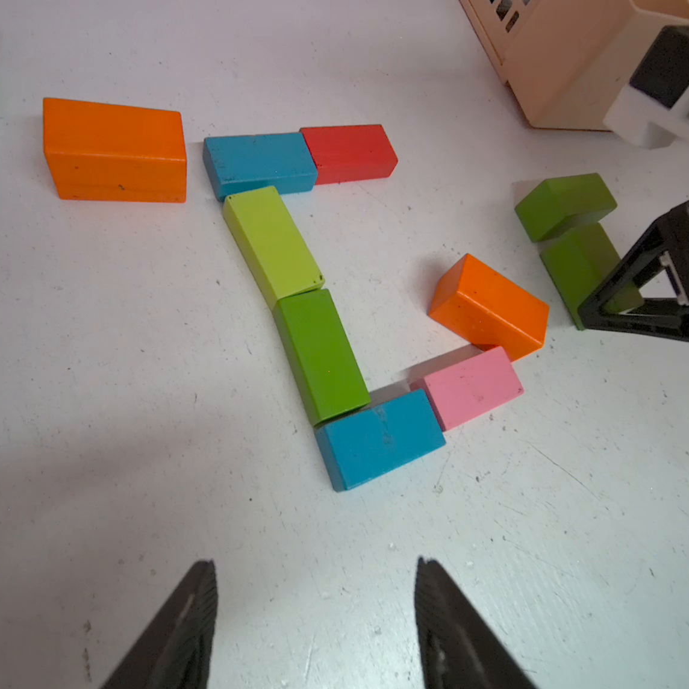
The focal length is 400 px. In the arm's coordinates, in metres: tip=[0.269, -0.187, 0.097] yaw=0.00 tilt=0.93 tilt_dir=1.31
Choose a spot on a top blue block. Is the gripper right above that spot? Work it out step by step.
Top blue block: at (248, 161)
Going straight down, the gripper lands at: (247, 568)
Offset right in the image ≈ -0.014 m
Offset up in the image ≈ 0.189 m
Image right, in the arm's axes = (cos(yaw), sin(yaw)) = (cos(0.00), sin(0.00)) = (1.000, 0.000)
Image up, in the arm's axes = (-sin(yaw), cos(yaw)) = (0.000, 1.000)
Move = offset right × image right + offset up × image up = -0.014 × (1.000, 0.000) + 0.189 × (0.000, 1.000) = (-0.014, 0.189) m
New position = tip + move = (0.269, -0.187) + (-0.014, 0.189) = (0.255, 0.002) m
Length of the move = √((-0.014)² + 0.189²) = 0.190 m
Lined up (within 0.02 m)? 0.190 ≥ 0.02, so no
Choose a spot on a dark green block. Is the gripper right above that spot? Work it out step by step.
Dark green block: at (329, 377)
Going straight down, the gripper lands at: (247, 568)
Offset right in the image ≈ 0.032 m
Offset up in the image ≈ 0.077 m
Image right, in the arm's axes = (cos(yaw), sin(yaw)) = (cos(0.00), sin(0.00)) = (1.000, 0.000)
Image up, in the arm's axes = (-sin(yaw), cos(yaw)) = (0.000, 1.000)
Move = offset right × image right + offset up × image up = 0.032 × (1.000, 0.000) + 0.077 × (0.000, 1.000) = (0.032, 0.077) m
New position = tip + move = (0.269, -0.187) + (0.032, 0.077) = (0.301, -0.110) m
Length of the move = √(0.032² + 0.077²) = 0.083 m
Lined up (within 0.02 m)? 0.083 ≥ 0.02, so no
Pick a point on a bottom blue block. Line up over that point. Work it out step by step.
Bottom blue block: at (368, 442)
Going straight down, the gripper lands at: (247, 568)
Offset right in the image ≈ 0.051 m
Offset up in the image ≈ 0.049 m
Image right, in the arm's axes = (cos(yaw), sin(yaw)) = (cos(0.00), sin(0.00)) = (1.000, 0.000)
Image up, in the arm's axes = (-sin(yaw), cos(yaw)) = (0.000, 1.000)
Move = offset right × image right + offset up × image up = 0.051 × (1.000, 0.000) + 0.049 × (0.000, 1.000) = (0.051, 0.049) m
New position = tip + move = (0.269, -0.187) + (0.051, 0.049) = (0.320, -0.138) m
Length of the move = √(0.051² + 0.049²) = 0.071 m
Lined up before the move (within 0.02 m)? 0.071 ≥ 0.02, so no
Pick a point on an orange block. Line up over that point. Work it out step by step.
Orange block: at (115, 149)
Going straight down, the gripper lands at: (247, 568)
Offset right in the image ≈ -0.075 m
Offset up in the image ≈ 0.162 m
Image right, in the arm's axes = (cos(yaw), sin(yaw)) = (cos(0.00), sin(0.00)) = (1.000, 0.000)
Image up, in the arm's axes = (-sin(yaw), cos(yaw)) = (0.000, 1.000)
Move = offset right × image right + offset up × image up = -0.075 × (1.000, 0.000) + 0.162 × (0.000, 1.000) = (-0.075, 0.162) m
New position = tip + move = (0.269, -0.187) + (-0.075, 0.162) = (0.194, -0.025) m
Length of the move = √((-0.075)² + 0.162²) = 0.179 m
Lined up before the move (within 0.02 m)? 0.179 ≥ 0.02, so no
